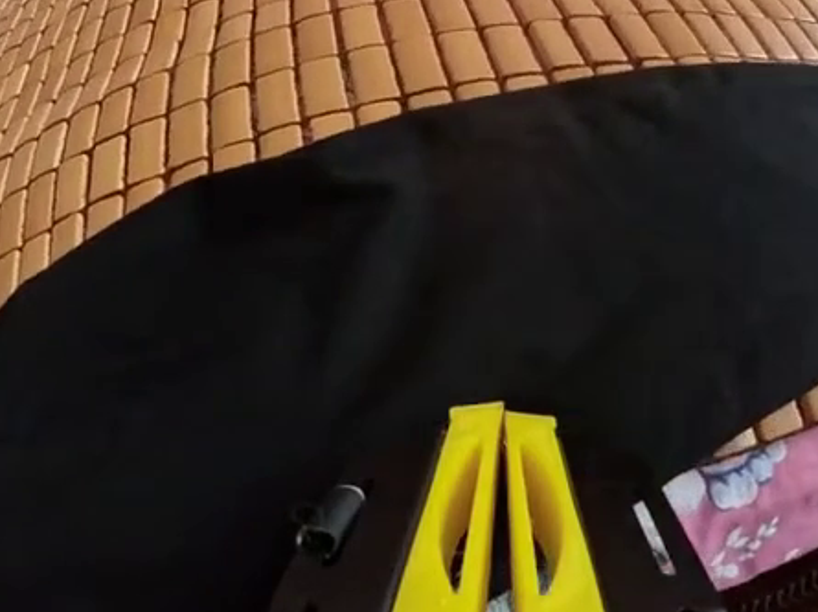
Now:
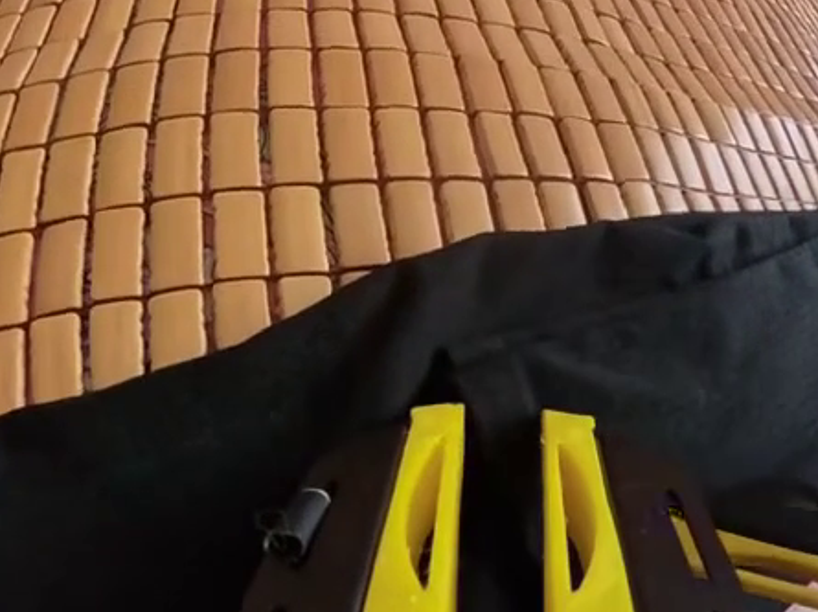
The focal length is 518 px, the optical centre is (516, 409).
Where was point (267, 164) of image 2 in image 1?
[351, 90]
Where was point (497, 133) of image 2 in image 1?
[550, 35]
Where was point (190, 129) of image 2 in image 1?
[283, 79]
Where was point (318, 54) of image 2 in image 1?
[382, 5]
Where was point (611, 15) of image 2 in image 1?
out of view
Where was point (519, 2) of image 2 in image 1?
out of view
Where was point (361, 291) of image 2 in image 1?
moved
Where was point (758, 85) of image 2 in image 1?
out of view
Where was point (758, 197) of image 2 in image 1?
out of view
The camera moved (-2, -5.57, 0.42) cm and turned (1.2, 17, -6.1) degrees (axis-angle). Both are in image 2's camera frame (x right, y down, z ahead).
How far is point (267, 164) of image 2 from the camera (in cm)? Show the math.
In image 1: (351, 90)
Lens distortion: too large to triangulate
Depth ≈ 17.2 cm
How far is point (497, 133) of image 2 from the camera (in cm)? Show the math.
In image 1: (550, 35)
Lens distortion: too large to triangulate
Depth ≈ 21.4 cm
